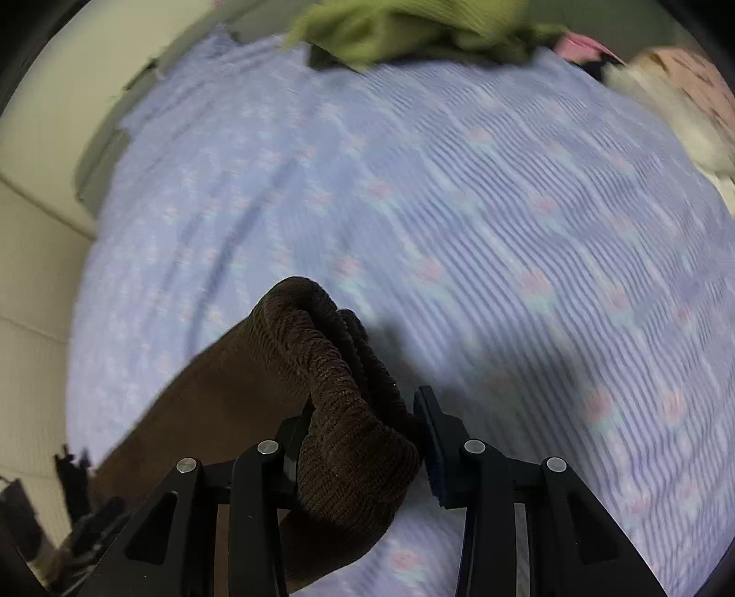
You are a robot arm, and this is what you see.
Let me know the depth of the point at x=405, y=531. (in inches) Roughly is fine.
Roughly 5in.
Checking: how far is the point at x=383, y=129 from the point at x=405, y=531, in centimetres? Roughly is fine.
I'd say 33cm.
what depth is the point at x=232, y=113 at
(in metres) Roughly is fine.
0.46m from the camera.
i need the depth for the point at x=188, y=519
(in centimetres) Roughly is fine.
4cm or so.
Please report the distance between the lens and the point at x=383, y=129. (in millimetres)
Somewhere near 236mm.
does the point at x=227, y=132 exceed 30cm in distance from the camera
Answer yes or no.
Yes
